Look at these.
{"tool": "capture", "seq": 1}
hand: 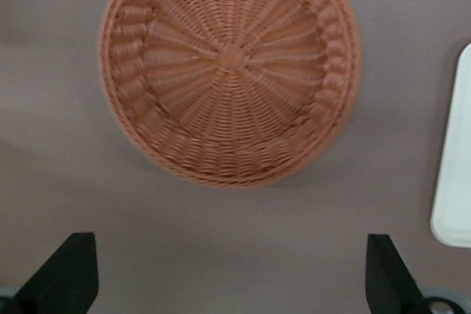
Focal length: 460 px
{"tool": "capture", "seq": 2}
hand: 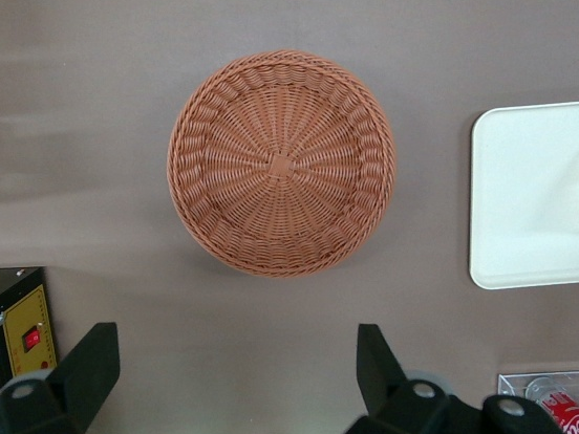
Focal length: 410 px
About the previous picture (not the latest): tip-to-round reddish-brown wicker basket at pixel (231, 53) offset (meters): left: 0.03 / up: 0.03 / forward: 0.40
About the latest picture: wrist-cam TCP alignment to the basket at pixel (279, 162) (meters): right: 0.03 / up: 0.04
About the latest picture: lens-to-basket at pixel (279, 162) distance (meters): 0.56
